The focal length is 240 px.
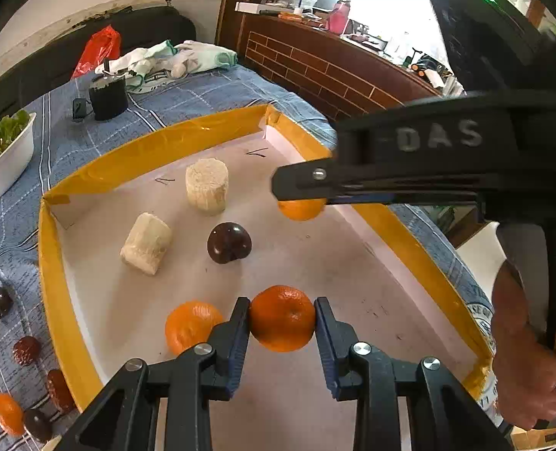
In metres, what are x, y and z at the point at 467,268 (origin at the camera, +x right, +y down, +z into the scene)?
(0.228, 0.047, 0.212)

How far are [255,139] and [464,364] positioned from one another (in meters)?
0.301

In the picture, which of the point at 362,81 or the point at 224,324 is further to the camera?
the point at 362,81

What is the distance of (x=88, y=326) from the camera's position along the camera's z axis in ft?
0.367

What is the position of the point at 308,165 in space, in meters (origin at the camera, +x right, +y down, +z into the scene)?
(0.014, -0.027, 0.104)

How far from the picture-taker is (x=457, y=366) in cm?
13.5

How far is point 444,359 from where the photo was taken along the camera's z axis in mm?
142

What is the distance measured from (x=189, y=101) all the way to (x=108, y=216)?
202 mm

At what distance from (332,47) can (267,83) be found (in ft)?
1.859

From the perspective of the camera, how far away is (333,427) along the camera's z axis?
10.7 centimetres

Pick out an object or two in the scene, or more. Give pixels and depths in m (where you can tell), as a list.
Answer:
- loose mandarin (192, 325): 0.108 m
- black cup (108, 96): 0.220 m
- yellow-rimmed tray (50, 291)
- blue checked cloth (192, 96): 0.284 m
- deep orange mandarin (282, 318): 0.100 m
- dark plum (229, 242): 0.148 m

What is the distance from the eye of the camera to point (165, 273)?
0.483 feet

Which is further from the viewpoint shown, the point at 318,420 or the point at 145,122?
the point at 145,122

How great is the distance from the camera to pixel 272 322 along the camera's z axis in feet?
0.326

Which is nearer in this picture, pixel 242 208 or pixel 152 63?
pixel 242 208

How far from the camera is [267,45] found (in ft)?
2.898

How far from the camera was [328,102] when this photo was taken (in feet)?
2.689

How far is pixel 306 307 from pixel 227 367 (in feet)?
0.164
